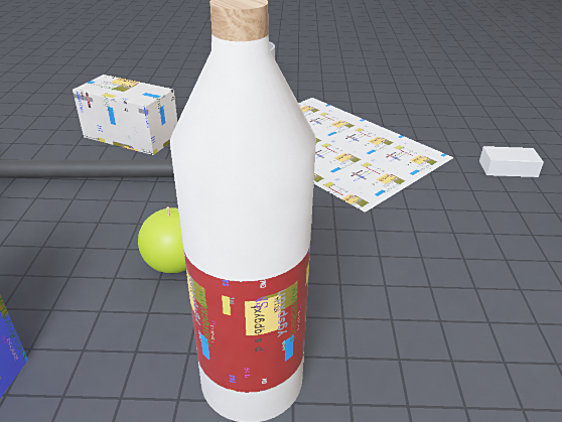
(1) Can you tell if the block near (511, 161) is more than 30cm away from the camera?
Solution: Yes.
(2) Quick one: the spot at (123, 291) or the bottle near (246, 217), which is farther out from the camera?
Solution: spot at (123, 291)
(3) What depth does the camera see the box near (127, 113) at in centimeters? Digits only.
Solution: 73.7
